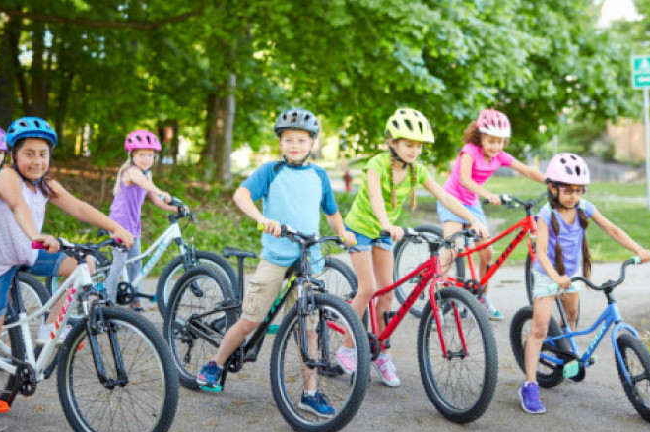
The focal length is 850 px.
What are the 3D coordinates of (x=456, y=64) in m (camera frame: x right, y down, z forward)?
(2.41, -2.79, 15.89)

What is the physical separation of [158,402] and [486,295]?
14.6 ft

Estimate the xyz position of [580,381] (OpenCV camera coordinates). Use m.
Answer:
(1.83, 1.19, 6.23)

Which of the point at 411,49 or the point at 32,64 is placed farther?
the point at 32,64

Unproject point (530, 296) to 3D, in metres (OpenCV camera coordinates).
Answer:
(1.98, 0.78, 8.34)

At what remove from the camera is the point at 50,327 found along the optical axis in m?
4.75

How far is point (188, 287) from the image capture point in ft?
20.0

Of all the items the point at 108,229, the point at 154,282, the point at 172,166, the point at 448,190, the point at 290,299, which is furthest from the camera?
the point at 172,166

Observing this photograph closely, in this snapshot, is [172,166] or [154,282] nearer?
[154,282]

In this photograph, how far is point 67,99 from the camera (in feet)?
78.2

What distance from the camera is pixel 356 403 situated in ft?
15.2

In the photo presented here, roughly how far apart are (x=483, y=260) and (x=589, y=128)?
3940 cm

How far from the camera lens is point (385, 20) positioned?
13.9 meters

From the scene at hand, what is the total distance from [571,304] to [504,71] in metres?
10.3

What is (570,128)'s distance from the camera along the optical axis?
148 feet

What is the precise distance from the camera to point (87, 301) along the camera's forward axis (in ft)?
14.4

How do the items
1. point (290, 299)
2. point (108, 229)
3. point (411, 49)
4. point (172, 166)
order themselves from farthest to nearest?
1. point (172, 166)
2. point (411, 49)
3. point (290, 299)
4. point (108, 229)

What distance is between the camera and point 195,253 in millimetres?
6680

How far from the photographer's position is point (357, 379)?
458 cm

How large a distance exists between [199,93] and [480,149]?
1300 cm

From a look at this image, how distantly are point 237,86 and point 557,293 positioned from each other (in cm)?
1467

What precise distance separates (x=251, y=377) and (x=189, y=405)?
0.83 m

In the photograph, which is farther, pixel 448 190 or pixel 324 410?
pixel 448 190
